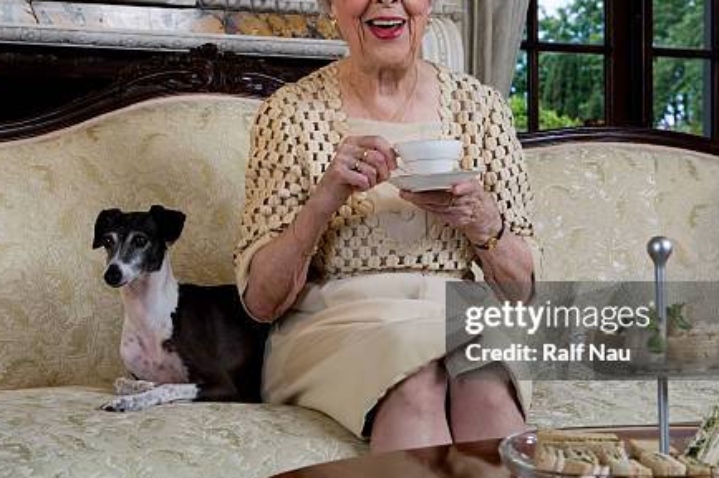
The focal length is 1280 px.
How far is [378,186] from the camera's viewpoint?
216cm

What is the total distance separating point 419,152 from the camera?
1833 mm

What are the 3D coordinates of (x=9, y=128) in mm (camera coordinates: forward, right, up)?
(2434, -668, 211)

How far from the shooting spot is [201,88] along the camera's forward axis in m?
2.61

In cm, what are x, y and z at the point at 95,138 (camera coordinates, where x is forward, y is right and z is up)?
(247, -51, 20)

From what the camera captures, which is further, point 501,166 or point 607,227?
point 607,227

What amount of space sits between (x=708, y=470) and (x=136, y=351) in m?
1.26

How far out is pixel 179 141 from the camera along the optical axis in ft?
8.12

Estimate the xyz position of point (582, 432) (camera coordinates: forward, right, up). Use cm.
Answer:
(120, 21, -18)

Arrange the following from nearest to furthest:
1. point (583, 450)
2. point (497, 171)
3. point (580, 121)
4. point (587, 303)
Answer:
point (583, 450) < point (497, 171) < point (587, 303) < point (580, 121)

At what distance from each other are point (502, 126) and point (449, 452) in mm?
986

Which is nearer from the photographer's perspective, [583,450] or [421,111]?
[583,450]

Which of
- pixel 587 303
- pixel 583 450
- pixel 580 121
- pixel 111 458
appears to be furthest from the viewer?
pixel 580 121

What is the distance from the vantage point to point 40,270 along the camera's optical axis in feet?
7.53

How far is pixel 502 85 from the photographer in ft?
13.2

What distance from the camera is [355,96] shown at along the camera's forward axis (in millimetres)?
2244

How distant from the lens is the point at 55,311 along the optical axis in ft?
7.49

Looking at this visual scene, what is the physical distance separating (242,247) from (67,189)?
17.6 inches

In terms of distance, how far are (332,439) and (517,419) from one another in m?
0.27

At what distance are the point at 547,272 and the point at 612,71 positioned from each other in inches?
85.1

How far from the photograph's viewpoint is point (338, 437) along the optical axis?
190 cm

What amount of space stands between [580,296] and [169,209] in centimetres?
87
